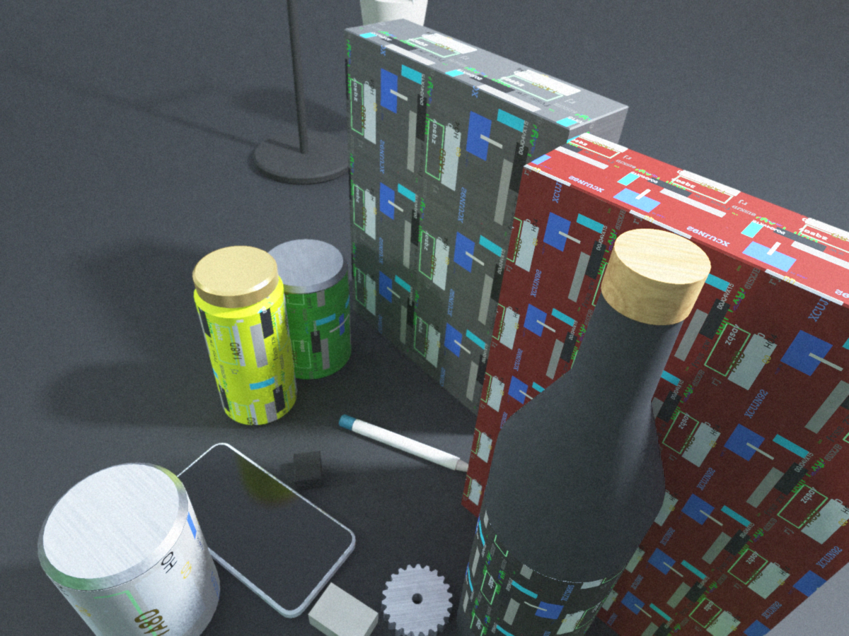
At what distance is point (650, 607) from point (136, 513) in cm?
30.0

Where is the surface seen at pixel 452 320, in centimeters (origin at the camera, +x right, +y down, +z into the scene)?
(2.3, 0.2, 48.5)

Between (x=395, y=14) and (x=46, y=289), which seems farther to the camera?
(x=395, y=14)

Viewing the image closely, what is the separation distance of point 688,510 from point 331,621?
0.743ft

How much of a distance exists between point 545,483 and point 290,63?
1119 millimetres

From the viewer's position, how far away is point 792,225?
23.7cm

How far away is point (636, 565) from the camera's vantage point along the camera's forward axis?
34.1 centimetres

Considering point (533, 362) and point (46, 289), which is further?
point (46, 289)

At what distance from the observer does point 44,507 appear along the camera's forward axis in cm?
43.2

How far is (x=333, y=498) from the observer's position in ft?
1.478

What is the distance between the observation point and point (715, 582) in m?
0.303

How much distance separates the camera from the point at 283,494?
442 millimetres

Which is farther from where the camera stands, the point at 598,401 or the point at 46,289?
the point at 46,289

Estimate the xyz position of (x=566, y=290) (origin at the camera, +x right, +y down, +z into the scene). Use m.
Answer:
(0.068, -0.013, 0.280)

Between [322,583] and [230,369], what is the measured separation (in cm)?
16.9

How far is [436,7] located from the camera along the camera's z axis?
1.523m

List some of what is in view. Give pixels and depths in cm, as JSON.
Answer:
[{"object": "phone", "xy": [264, 529], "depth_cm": 42.0}, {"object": "can", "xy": [315, 306], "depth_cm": 47.9}]

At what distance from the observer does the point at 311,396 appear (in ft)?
1.721
